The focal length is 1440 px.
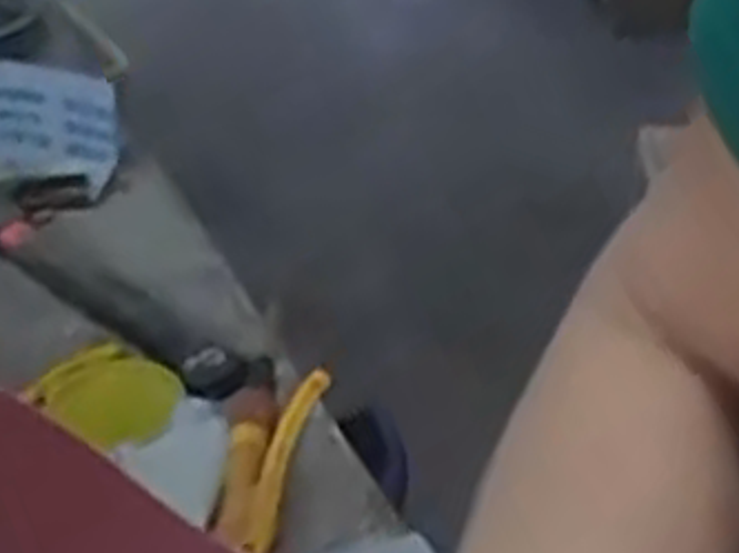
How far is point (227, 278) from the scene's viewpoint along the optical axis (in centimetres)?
96.7

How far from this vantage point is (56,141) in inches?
39.22

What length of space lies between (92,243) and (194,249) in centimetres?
7.0

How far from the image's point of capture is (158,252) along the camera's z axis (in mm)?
978

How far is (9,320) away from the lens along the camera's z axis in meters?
0.905

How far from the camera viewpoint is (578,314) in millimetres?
406

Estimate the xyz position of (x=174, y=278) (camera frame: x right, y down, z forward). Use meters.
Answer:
(-0.129, 0.002, 0.955)

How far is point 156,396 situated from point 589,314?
46.5 centimetres

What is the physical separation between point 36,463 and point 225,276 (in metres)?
0.268

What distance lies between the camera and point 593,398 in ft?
1.268

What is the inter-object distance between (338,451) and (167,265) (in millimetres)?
218

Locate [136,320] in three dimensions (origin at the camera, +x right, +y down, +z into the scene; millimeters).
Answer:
(-141, 27, 879)

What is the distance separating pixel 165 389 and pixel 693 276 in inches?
19.63

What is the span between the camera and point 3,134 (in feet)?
3.348

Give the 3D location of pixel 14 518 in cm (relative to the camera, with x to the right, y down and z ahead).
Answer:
(-18.1, 12.3, 73.9)

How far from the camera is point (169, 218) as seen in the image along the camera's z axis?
3.337ft

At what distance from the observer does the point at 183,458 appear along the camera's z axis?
799mm
